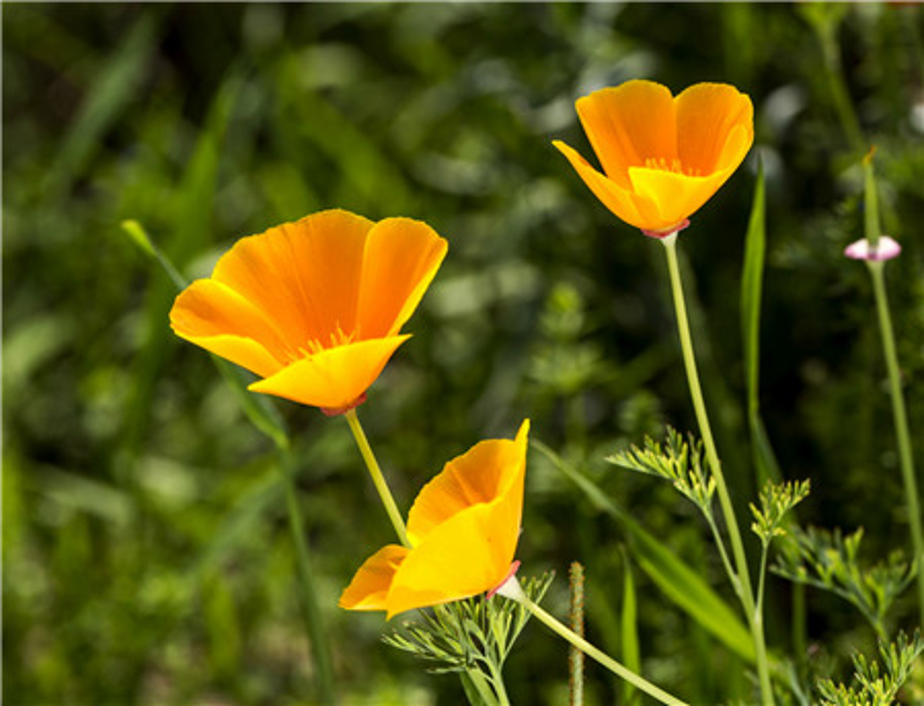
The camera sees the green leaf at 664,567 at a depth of 41.0 cm.
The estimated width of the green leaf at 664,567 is 0.7 cm.
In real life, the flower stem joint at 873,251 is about 1.1 cm long.
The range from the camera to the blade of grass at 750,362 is 40.4 cm.
